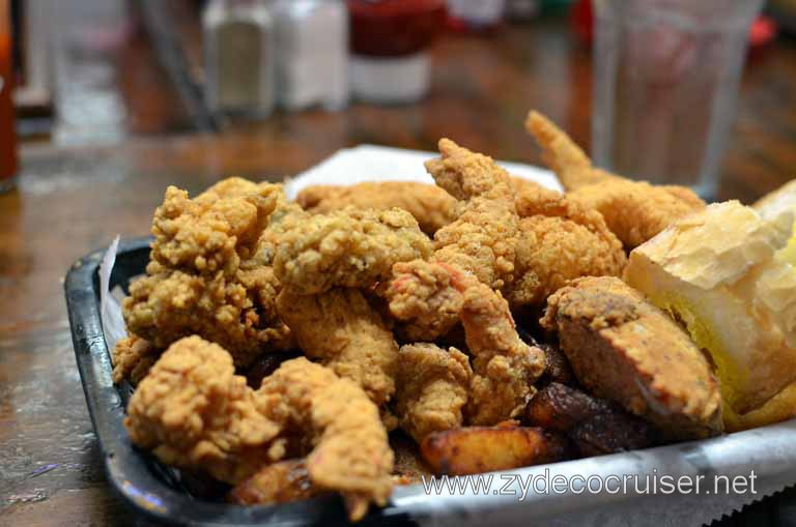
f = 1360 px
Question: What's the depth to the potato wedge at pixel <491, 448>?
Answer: 504 mm.

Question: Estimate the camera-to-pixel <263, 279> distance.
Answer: 557 mm.

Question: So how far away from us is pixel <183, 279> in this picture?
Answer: 527 mm.

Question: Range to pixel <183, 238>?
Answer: 532 mm.

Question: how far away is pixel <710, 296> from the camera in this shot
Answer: 546 mm.

